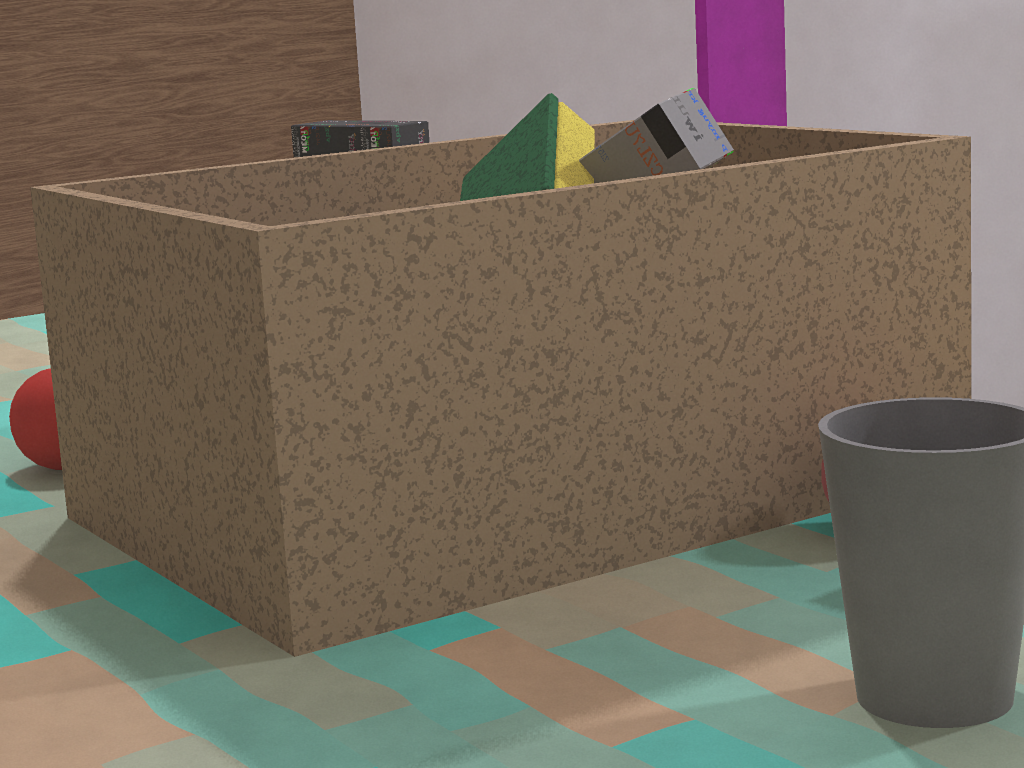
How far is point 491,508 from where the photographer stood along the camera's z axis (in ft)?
2.54

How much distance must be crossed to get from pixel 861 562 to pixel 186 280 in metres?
0.30

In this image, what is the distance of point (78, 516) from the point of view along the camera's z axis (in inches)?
36.65

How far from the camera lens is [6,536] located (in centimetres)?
92.0

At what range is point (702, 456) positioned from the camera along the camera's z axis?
0.83 metres

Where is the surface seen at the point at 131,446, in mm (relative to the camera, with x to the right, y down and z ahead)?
(-175, 29, 849)

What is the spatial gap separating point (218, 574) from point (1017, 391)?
3.65m

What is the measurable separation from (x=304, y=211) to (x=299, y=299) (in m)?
0.28

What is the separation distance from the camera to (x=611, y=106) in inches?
185.03

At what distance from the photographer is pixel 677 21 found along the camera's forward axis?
453.3 centimetres

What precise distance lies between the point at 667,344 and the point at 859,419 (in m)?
0.16

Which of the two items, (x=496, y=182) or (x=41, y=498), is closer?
(x=496, y=182)

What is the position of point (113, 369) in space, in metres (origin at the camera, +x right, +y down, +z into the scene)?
(-0.184, -0.007, 0.852)

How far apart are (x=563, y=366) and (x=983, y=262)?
357.1 centimetres

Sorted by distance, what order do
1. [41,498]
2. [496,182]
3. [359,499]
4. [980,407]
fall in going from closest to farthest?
1. [980,407]
2. [359,499]
3. [496,182]
4. [41,498]

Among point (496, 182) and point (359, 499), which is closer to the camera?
point (359, 499)

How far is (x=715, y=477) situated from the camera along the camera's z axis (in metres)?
0.84

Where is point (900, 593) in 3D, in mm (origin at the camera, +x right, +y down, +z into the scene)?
(130, 70, 618)

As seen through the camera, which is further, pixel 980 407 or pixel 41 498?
pixel 41 498

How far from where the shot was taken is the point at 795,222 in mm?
840

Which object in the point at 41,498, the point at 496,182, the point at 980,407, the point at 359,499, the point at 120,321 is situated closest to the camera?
the point at 980,407

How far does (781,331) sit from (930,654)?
253mm

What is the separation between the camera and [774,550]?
829 millimetres
